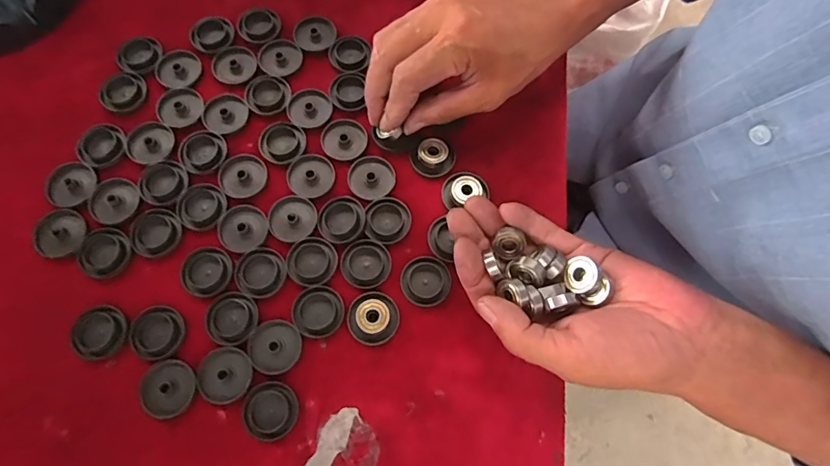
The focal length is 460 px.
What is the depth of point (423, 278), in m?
0.304
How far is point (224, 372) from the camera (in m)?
0.280
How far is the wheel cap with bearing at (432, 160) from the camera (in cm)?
33.0
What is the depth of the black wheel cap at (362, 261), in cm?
30.8
